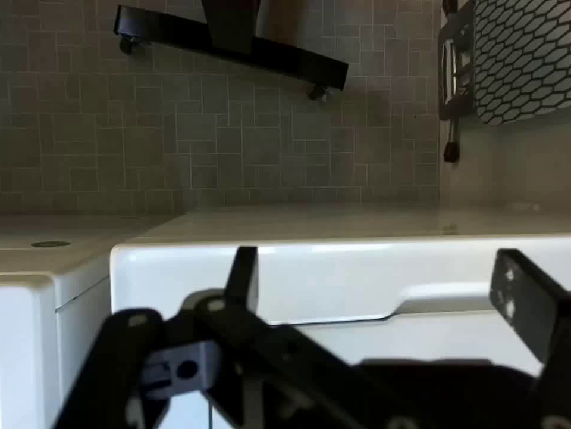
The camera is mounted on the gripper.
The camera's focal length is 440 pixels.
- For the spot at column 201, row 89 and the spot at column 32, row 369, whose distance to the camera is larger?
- the spot at column 201, row 89
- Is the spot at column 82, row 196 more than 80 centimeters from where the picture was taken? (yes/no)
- yes
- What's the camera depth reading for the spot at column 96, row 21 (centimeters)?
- 99 centimeters
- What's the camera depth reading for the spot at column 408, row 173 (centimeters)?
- 107 centimeters
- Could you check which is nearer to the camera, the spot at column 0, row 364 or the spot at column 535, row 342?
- the spot at column 535, row 342
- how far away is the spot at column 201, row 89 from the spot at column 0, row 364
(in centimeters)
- 76 centimeters
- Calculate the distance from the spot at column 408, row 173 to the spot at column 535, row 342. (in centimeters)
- 97 centimeters
